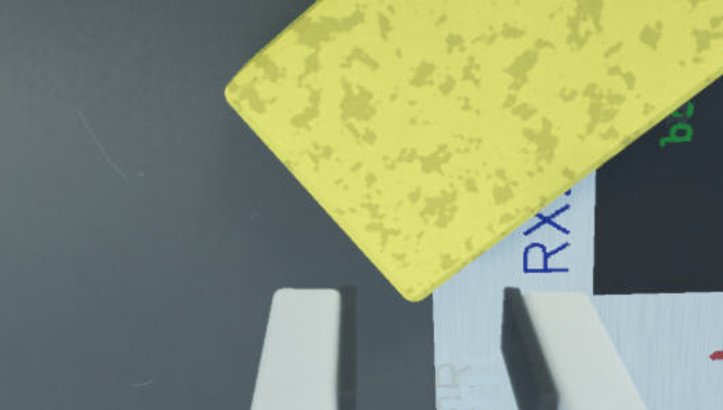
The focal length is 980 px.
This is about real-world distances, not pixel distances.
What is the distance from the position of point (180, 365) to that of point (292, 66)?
91 millimetres

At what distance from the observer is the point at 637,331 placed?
22.9cm

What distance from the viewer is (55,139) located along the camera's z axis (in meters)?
0.22

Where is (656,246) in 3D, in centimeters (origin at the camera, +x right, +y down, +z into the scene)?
(6.7, 0.9, 22.2)

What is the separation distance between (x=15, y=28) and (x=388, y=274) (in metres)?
0.10

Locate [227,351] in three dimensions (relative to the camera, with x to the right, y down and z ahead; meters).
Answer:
(-0.032, 0.036, 0.236)

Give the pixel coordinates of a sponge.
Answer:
(503, 52)

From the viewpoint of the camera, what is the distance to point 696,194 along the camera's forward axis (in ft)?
0.71

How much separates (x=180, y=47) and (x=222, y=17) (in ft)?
0.04

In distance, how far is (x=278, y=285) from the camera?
0.755 feet

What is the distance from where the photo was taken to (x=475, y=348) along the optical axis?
232mm

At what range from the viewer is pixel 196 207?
225 mm

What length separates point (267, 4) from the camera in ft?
0.69

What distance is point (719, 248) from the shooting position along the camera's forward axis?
0.22 m
